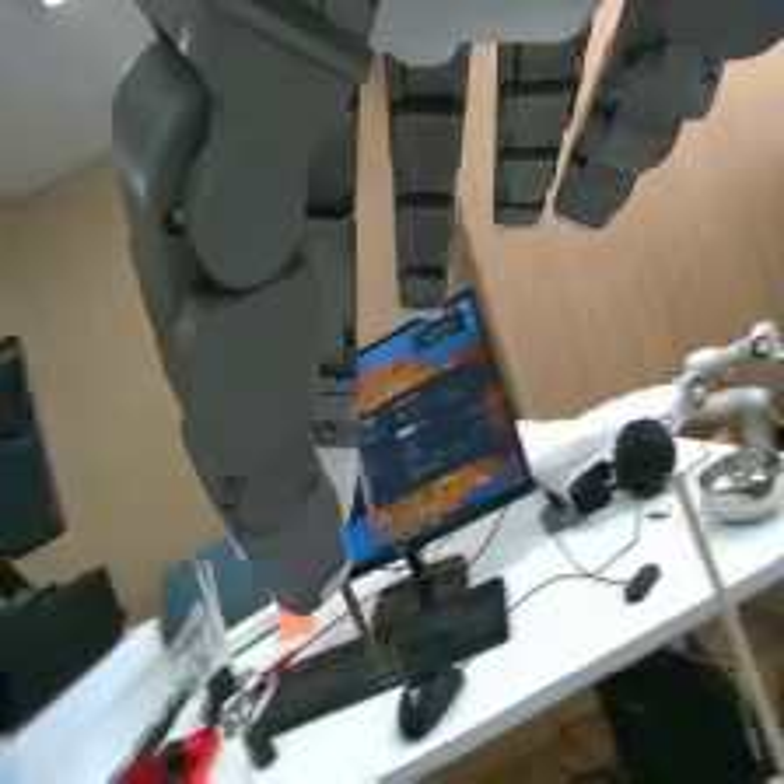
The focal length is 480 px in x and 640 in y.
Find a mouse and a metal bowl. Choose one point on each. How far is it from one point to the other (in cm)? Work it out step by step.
Mouse: pixel (425, 698), depth ≈ 60.8 cm
Metal bowl: pixel (747, 484), depth ≈ 65.5 cm
Difference across the image ≈ 48.8 cm
Depth difference = 65.5 - 60.8 = 4.7 cm
Straight-line distance = sqrt(difference across the image^2 + depth difference^2) = sqrt(48.8^2 + 4.7^2) = 49.0 cm
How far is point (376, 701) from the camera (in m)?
0.71
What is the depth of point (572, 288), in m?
2.48
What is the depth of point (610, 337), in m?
2.48
